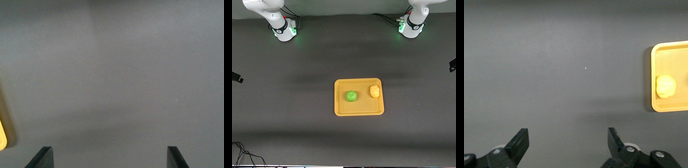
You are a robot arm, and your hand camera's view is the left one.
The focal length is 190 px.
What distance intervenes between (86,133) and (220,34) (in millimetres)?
493

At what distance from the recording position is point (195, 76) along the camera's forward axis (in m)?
0.554

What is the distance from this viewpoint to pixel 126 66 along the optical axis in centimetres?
56.8

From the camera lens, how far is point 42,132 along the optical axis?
637 millimetres

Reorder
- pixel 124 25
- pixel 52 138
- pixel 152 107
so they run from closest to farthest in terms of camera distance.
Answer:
pixel 124 25, pixel 152 107, pixel 52 138

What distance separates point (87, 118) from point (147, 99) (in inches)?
7.70

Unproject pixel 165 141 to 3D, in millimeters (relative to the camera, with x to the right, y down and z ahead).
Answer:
(168, 179, 600)

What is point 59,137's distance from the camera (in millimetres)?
635

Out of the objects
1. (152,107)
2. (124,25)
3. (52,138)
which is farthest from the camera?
(52,138)

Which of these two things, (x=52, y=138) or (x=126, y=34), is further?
(x=52, y=138)

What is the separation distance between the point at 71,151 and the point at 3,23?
0.446 m

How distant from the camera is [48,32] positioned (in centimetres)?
57.4

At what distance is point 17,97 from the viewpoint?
2.044ft

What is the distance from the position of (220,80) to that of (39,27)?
54.9cm

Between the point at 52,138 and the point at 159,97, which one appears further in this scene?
the point at 52,138

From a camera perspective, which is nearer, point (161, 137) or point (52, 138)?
point (161, 137)

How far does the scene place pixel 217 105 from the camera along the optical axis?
0.563 m

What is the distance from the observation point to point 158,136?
23.59 inches

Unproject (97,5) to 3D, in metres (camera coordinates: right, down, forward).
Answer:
(-0.039, -0.219, 0.545)

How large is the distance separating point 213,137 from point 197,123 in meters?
0.069

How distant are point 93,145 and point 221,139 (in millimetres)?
399

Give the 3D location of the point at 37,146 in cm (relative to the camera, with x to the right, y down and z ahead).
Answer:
(-24.8, 20.7, 64.9)

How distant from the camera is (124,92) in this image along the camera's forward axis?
583mm
